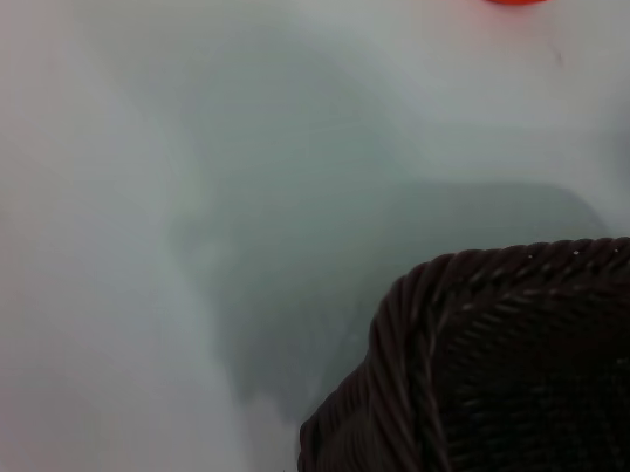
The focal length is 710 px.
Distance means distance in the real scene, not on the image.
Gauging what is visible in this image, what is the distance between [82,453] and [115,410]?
1.7cm

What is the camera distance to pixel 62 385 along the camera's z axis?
0.763ft

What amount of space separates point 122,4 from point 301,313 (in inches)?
5.87

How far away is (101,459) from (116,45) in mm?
162

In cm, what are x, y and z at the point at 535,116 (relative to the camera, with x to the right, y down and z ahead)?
(11.4, -6.2, 37.7)

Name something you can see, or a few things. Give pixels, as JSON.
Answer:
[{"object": "basket", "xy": [474, 387]}]

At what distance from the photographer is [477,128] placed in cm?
35.6

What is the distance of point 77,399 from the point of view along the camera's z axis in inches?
9.16

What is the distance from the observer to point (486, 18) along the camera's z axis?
391mm

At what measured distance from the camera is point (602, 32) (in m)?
0.43

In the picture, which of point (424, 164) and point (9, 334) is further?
point (424, 164)

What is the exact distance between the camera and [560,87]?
0.40 metres

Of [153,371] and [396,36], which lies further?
[396,36]

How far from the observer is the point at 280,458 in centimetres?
25.4

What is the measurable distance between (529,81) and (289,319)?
7.92 inches

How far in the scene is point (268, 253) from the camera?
0.28m

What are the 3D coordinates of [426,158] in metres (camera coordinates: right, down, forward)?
(0.052, -0.036, 0.335)
